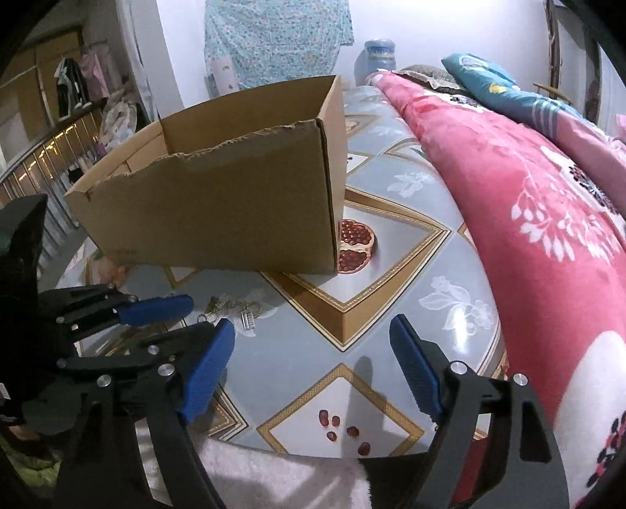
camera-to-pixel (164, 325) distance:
16.7 centimeters
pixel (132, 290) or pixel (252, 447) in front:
pixel (252, 447)
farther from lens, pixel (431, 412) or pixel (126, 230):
pixel (126, 230)
